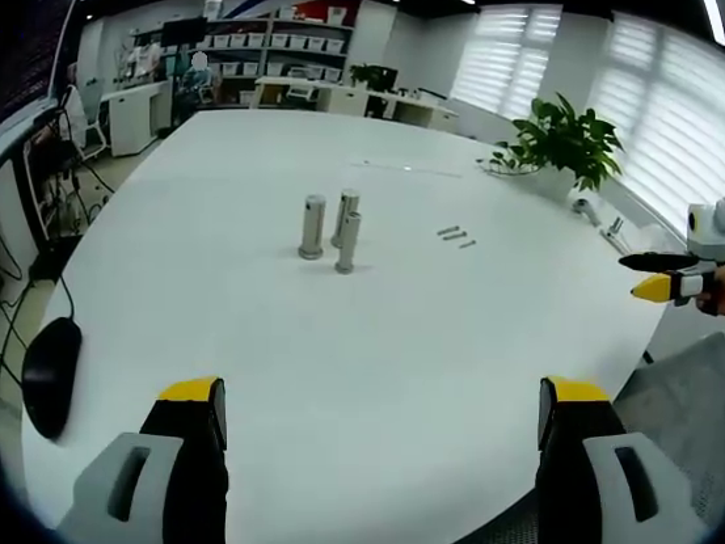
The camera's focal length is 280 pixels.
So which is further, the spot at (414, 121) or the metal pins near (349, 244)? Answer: The spot at (414, 121)
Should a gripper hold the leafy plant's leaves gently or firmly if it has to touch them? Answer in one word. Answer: Gently
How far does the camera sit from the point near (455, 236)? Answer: Roughly 15.3 in
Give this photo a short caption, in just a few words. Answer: Metal parts on a white table
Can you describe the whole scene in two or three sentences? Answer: A large white table fills most of the view, with a few upright metal cylinders and some smaller metal pieces lying on it. A leafy green plant stands on the right near windows with blinds, and shelves of white bins are visible at the back of the room. The black and yellow tips of a gripper show at the bottom of the picture.
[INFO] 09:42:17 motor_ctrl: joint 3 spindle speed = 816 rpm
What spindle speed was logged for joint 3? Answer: 816 rpm
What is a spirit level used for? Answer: It is used to check whether a surface is perfectly horizontal or vertical.
